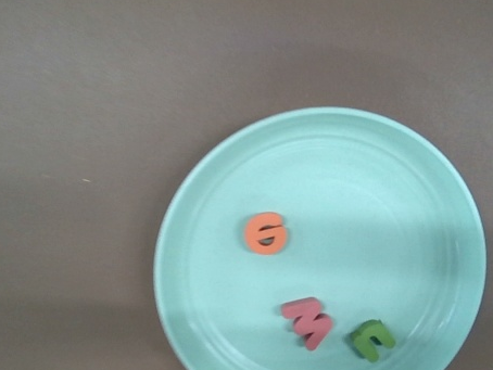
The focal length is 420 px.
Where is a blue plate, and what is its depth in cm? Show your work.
Pixel: (386, 245)
Edges: (171, 343), (467, 191)
Span in the image = √((467 − 171)² + (343 − 191)²) = 333 px
Actual span ≈ 19.7 cm
Distance from the camera = focal length × actual span / span in the image = 420 × 19.7 / 333 = 24.8 cm
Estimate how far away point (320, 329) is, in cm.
27.4
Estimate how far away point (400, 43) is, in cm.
24.9
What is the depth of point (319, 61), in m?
0.248
